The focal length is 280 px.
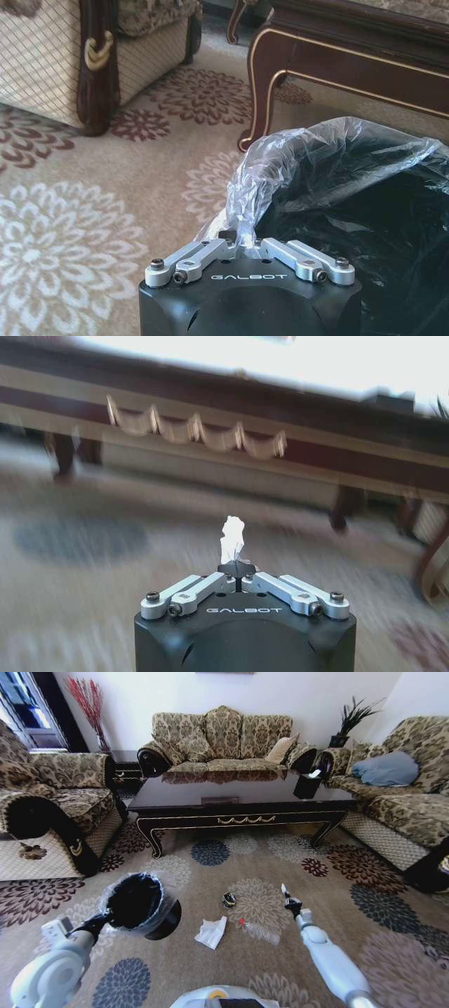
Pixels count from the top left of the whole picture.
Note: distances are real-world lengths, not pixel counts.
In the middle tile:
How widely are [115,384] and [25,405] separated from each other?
25.4 centimetres

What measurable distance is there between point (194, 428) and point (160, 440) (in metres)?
0.10

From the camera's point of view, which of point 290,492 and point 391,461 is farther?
point 290,492

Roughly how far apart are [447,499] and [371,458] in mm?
243

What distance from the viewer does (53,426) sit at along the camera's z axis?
74.0cm

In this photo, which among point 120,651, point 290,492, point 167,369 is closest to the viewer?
point 120,651

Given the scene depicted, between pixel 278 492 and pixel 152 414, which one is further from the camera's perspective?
pixel 278 492

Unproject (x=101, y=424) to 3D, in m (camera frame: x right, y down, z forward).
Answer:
(-0.319, -0.217, 0.726)

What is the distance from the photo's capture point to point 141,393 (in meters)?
0.69

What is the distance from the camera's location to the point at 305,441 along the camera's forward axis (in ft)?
2.35

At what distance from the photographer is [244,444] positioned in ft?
2.37

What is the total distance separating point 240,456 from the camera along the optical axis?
73.7 cm

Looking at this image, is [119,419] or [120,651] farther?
[119,419]

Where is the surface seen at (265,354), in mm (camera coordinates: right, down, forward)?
(373, -1263, 2256)

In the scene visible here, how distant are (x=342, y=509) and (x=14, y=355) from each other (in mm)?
1564

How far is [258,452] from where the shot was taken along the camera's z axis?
732 mm

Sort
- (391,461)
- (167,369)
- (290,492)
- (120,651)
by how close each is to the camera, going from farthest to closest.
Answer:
(290,492) → (391,461) → (167,369) → (120,651)

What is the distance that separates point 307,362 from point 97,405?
6.786 feet

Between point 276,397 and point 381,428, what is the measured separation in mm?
281

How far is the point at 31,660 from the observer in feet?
1.43

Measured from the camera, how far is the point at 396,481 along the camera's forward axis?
0.74 meters

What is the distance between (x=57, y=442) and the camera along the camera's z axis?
4.809ft

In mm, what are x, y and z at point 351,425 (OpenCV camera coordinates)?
(336, -207, 698)
